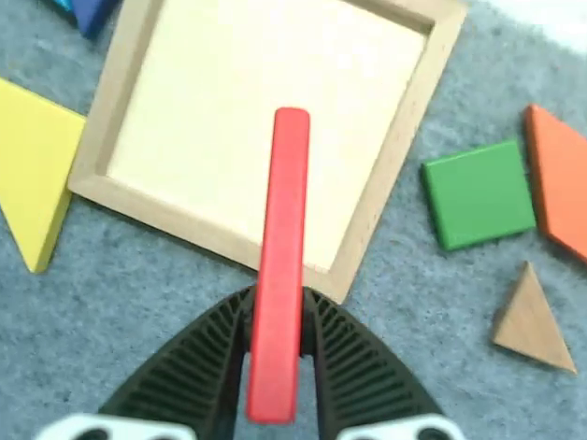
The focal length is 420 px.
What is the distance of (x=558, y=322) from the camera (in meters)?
0.175

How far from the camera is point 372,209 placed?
16.8 cm

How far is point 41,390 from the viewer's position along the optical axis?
197mm

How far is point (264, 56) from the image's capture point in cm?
17.1

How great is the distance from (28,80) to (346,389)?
0.182 meters

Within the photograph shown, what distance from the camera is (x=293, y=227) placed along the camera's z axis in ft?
0.353

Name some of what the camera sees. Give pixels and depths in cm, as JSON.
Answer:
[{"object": "square wooden tray", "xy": [395, 172], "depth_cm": 16.6}]

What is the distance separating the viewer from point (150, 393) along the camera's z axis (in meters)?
0.083

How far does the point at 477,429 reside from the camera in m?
0.183

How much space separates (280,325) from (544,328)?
0.124m

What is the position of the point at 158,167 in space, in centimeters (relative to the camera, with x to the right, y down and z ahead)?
(-5.7, -2.2, 17.9)

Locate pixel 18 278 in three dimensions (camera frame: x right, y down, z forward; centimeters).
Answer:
(-12.3, 2.6, 19.2)

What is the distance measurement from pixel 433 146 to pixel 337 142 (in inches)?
1.55

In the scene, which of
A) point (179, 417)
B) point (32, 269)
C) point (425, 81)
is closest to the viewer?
point (179, 417)

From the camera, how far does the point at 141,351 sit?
0.630 ft

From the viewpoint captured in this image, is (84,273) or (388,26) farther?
(84,273)

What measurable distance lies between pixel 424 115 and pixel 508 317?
0.088 meters

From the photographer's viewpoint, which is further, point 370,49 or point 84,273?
point 84,273
